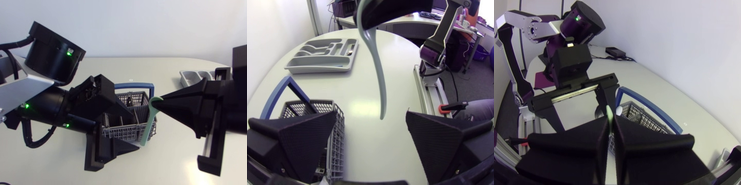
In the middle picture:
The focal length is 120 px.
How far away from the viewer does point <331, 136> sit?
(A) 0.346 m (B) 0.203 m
B
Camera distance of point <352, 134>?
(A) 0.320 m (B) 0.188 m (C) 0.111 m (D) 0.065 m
A
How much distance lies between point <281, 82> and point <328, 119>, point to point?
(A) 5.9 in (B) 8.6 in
A
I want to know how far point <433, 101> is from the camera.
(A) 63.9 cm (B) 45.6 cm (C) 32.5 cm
C
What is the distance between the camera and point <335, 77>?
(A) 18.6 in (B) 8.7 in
A
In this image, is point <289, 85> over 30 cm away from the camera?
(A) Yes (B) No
B
